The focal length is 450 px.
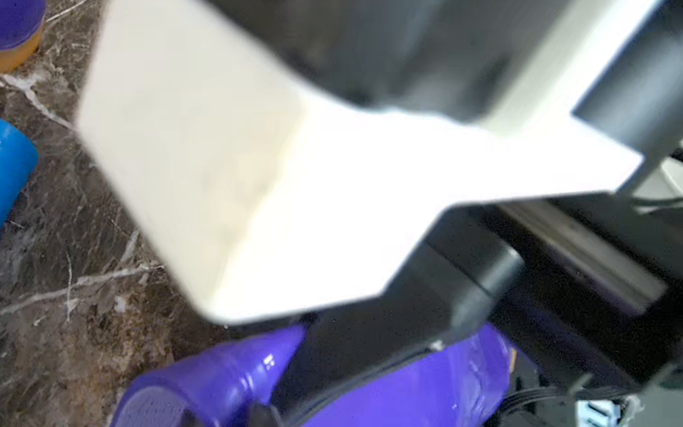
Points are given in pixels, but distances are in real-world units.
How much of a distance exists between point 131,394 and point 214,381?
2.2 cm

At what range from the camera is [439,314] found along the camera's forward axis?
10.0 centimetres

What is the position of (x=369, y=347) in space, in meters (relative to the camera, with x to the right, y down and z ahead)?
(0.005, 0.027, 0.105)

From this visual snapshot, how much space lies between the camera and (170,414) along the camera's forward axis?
88 mm

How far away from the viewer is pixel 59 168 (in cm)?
23.4

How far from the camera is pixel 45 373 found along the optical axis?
0.206m

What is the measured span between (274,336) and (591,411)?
377 millimetres

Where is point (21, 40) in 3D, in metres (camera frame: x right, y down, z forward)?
(-0.178, -0.090, 0.213)

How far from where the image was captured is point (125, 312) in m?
0.236

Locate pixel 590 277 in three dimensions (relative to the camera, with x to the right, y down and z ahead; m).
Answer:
(0.045, 0.011, 0.104)

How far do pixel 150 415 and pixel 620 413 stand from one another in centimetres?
43.2

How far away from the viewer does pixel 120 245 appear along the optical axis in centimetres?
24.4

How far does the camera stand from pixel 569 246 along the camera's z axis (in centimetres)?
10.4

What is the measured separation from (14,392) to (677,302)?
9.70 inches

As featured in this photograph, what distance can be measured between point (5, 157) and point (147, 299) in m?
0.106

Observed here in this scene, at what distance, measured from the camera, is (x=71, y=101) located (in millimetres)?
248

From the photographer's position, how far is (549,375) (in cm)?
13.4
